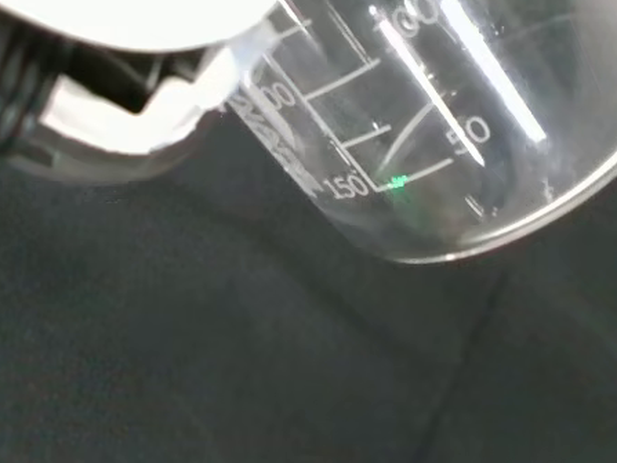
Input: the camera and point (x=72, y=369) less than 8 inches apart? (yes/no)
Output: No
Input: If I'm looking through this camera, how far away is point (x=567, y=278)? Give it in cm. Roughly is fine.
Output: 38 centimetres
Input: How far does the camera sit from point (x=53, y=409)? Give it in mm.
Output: 254 millimetres
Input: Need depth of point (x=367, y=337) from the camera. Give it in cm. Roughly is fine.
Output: 32 centimetres
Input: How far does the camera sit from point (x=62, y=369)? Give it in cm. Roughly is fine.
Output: 26 centimetres
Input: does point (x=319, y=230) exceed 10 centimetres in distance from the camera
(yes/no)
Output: Yes
